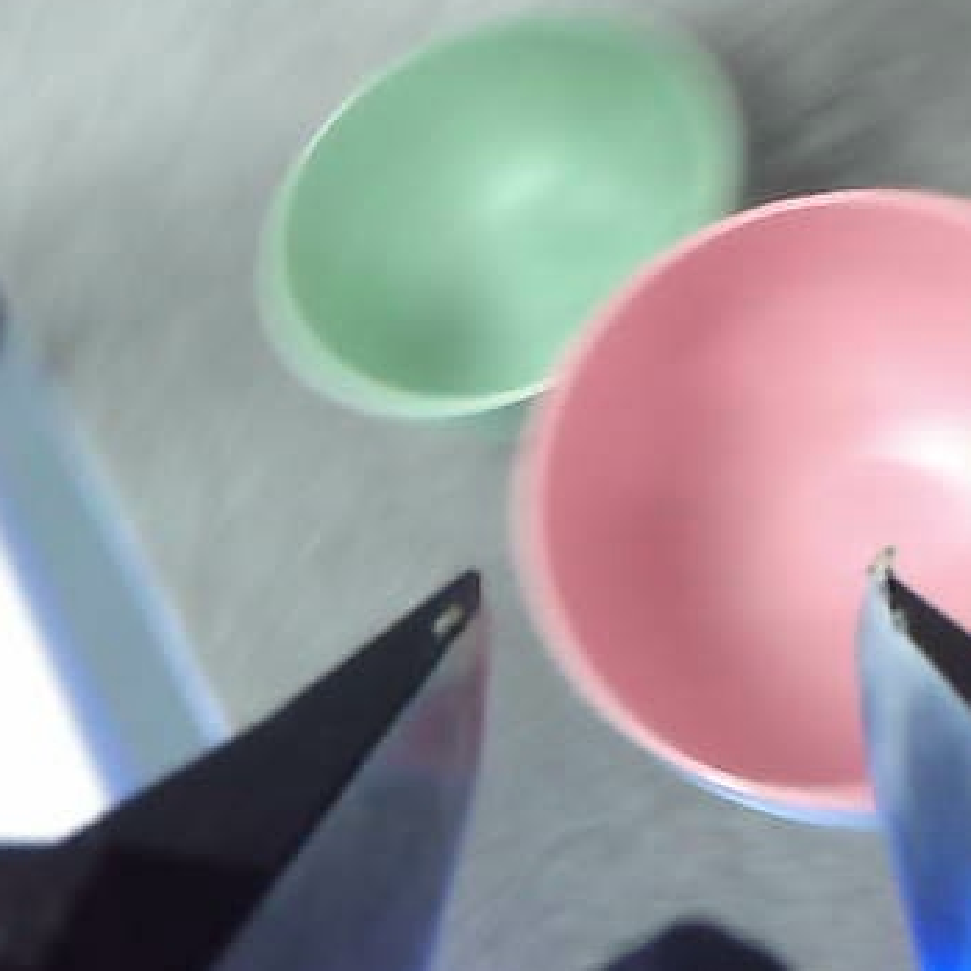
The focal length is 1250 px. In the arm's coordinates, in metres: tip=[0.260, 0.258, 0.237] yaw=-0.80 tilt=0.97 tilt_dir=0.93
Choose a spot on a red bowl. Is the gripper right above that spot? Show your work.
Red bowl: pixel (841, 376)
Spot straight below the gripper: (865, 943)
Error right in the image: about 0.009 m
Error up in the image: about 0.141 m
Image right, in the arm's axes = (cos(yaw), sin(yaw)) = (cos(-0.80), sin(-0.80)) = (0.697, -0.717)
Image up, in the arm's axes = (-sin(yaw), cos(yaw)) = (0.717, 0.697)
Move = error right * image right + error up * image up = 0.009 * (0.697, -0.717) + 0.141 * (0.717, 0.697) = (0.107, 0.092) m
Target = tip + move = (0.260, 0.258) + (0.107, 0.092) = (0.367, 0.350) m
Distance to move = sqrt(0.107^2 + 0.092^2) = 0.141 m
Lined up (within 0.02 m)? 0.141 >= 0.02, so no
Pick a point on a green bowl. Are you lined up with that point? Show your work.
Green bowl: pixel (471, 204)
Spot straight below the gripper: (865, 943)
Error right in the image: about -0.125 m
Error up in the image: about 0.249 m
Image right, in the arm's axes = (cos(yaw), sin(yaw)) = (cos(-0.80), sin(-0.80)) = (0.697, -0.717)
Image up, in the arm's axes = (-sin(yaw), cos(yaw)) = (0.717, 0.697)
Move = error right * image right + error up * image up = -0.125 * (0.697, -0.717) + 0.249 * (0.717, 0.697) = (0.091, 0.263) m
Target = tip + move = (0.260, 0.258) + (0.091, 0.263) = (0.351, 0.521) m
Distance to move = sqrt(0.091^2 + 0.263^2) = 0.278 m
Lined up (within 0.02 m)? 0.278 >= 0.02, so no
